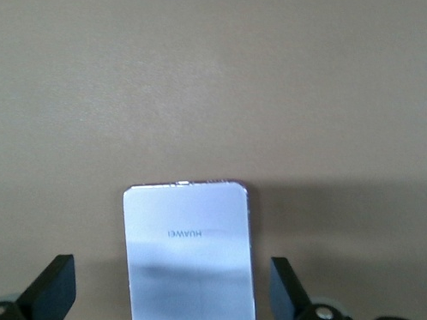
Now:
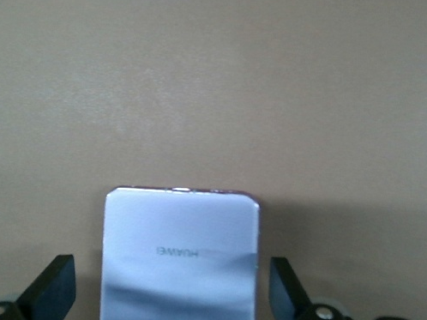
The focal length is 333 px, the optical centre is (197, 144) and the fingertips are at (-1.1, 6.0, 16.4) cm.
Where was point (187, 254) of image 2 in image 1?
[192, 234]
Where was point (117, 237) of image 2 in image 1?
[136, 226]
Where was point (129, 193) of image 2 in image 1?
[140, 190]
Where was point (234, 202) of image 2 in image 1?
[226, 189]
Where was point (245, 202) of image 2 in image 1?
[235, 187]
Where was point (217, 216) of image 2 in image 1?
[213, 201]
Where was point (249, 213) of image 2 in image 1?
[240, 196]
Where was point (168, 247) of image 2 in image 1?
[177, 230]
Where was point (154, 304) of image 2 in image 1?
[171, 278]
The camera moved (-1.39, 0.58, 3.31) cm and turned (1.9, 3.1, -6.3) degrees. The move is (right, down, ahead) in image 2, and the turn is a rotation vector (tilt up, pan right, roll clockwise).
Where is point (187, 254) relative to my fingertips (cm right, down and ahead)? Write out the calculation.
Same point in image 1: (192, 234)
Lens distortion: small
Corrected for the turn = (192, 234) rotated by (-1.9, -3.1, 6.3) degrees = (163, 244)
Shift in x = 163 − 187 = -24 px
Pixels from centre = 163 − 197 = -34 px
Depth = (focal length × move right − pixels from centre × move ahead) / shift = (333 × (-1.39) − (-34) × 3.31) / (-24) = (-462.87 − (-112.54)) / (-24) = -350.33 / (-24) = 14.6 cm
Right of the camera = (x − centre x) × depth / focal length = (187 − 197) × 14.6 / 333 = -0.4 cm
Down from the camera = (y − centre y) × depth / focal length = (254 − 144) × 14.6 / 333 = 4.8 cm
From the fingertips = (right, down, depth) − fingertips = (-0.4, 4.8, 14.6) − (-1.1, 6.0, 16.4) = (0.7, -1.2, -1.8) cm
Would the fingertips close on that exact spot? maybe
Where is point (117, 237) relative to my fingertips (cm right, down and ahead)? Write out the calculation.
Same point in image 1: (136, 226)
Lens distortion: small
Corrected for the turn = (136, 226) rotated by (-1.9, -3.1, 6.3) degrees = (107, 231)
Shift in x = 107 − 117 = -10 px
Pixels from centre = 107 − 197 = -90 px
Depth = (focal length × move right − pixels from centre × move ahead) / shift = (333 × (-1.39) − (-90) × 3.31) / (-10) = (-462.87 − (-297.9)) / (-10) = -164.97 / (-10) = 16.5 cm
Right of the camera = (x − centre x) × depth / focal length = (117 − 197) × 16.5 / 333 = -4.0 cm
Down from the camera = (y − centre y) × depth / focal length = (237 − 144) × 16.5 / 333 = 4.6 cm
From the fingertips = (right, down, depth) − fingertips = (-4.0, 4.6, 16.5) − (-1.1, 6.0, 16.4) = (-2.9, -1.4, 0.1) cm
Would the fingertips close on that exact spot? maybe
